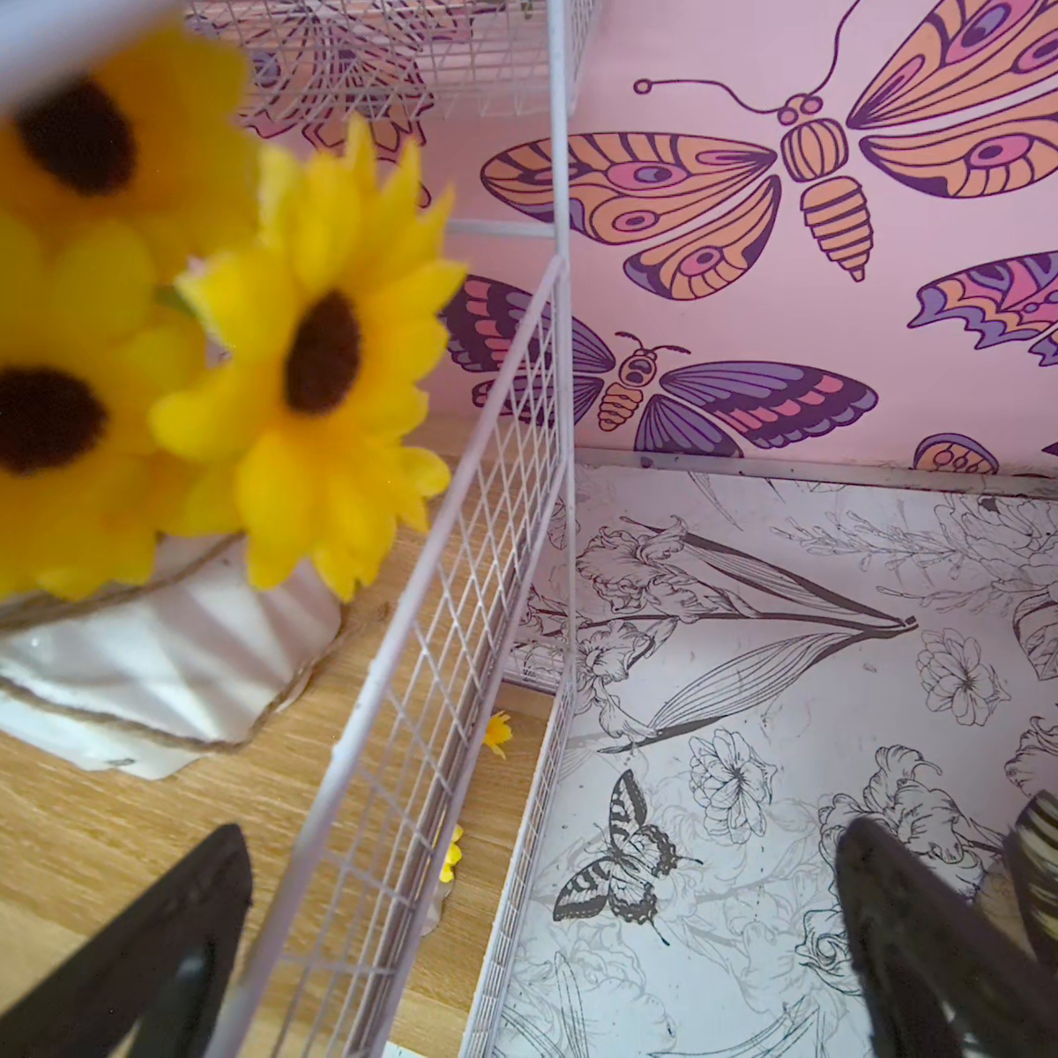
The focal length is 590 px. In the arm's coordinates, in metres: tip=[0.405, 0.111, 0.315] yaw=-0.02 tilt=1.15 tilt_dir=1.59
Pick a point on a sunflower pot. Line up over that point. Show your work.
Sunflower pot: pixel (142, 677)
Going straight down, the gripper lands at: (595, 987)
Gap right in the picture ≈ -0.090 m
Gap up in the picture ≈ 0.035 m
Picture right, in the arm's axes = (cos(yaw), sin(yaw)) = (cos(-0.02), sin(-0.02)) = (1.000, -0.020)
Picture up, in the arm's axes = (-sin(yaw), cos(yaw)) = (0.020, 1.000)
Move = gap right · picture right + gap up · picture up = -0.090 · (1.000, -0.020) + 0.035 · (0.020, 1.000) = (-0.089, 0.037) m
Goal = tip + move = (0.405, 0.111) + (-0.089, 0.037) = (0.316, 0.148) m
Distance to move = √((-0.089)² + 0.037²) = 0.096 m
Lined up already (within 0.02 m)? 0.096 ≥ 0.02, so no
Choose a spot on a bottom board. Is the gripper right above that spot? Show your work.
Bottom board: pixel (842, 651)
Going straight down, the gripper lands at: (595, 987)
Gap right in the picture ≈ 0.186 m
Gap up in the picture ≈ 0.182 m
Picture right, in the arm's axes = (cos(yaw), sin(yaw)) = (cos(-0.02), sin(-0.02)) = (1.000, -0.020)
Picture up, in the arm's axes = (-sin(yaw), cos(yaw)) = (0.020, 1.000)
Move = gap right · picture right + gap up · picture up = 0.186 · (1.000, -0.020) + 0.182 · (0.020, 1.000) = (0.190, 0.178) m
Goal = tip + move = (0.405, 0.111) + (0.190, 0.178) = (0.595, 0.289) m
Distance to move = √(0.190² + 0.178²) = 0.260 m
Lined up (within 0.02 m)? 0.260 ≥ 0.02, so no
